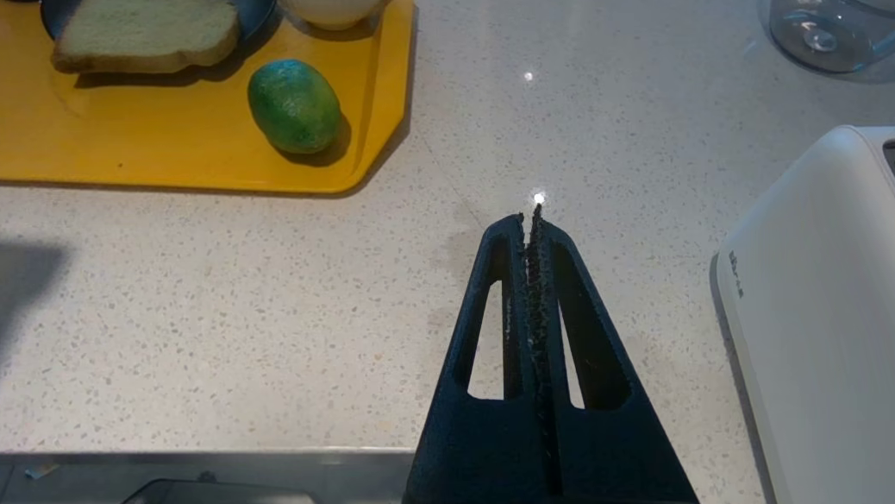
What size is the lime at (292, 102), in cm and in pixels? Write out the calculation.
True size ≈ 7.0 cm
Edge pixels: (272, 62), (317, 151)
Size in pixels = √((317 − 272)² + (151 − 62)²) = 100 px
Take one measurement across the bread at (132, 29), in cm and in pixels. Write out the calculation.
True size ≈ 13.8 cm
Edge pixels: (63, 29), (239, 29)
Size in pixels = 239 − 63 = 176 px
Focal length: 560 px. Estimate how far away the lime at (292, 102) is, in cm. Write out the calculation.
Distance = focal length × true size / size in pixels = 560 × 7.0 / 100 = 39.2 cm
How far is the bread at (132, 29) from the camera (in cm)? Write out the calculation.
Distance = focal length × true size / size in pixels = 560 × 13.8 / 176 = 43.9 cm
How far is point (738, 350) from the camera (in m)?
0.350
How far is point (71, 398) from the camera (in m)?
0.335
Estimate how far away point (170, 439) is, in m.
0.326
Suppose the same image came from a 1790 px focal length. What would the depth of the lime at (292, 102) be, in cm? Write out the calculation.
Distance = focal length × true size / size in pixels = 1790 × 7.0 / 100 = 125.3 cm
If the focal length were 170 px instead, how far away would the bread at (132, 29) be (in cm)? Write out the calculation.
Distance = focal length × true size / size in pixels = 170 × 13.8 / 176 = 13.3 cm
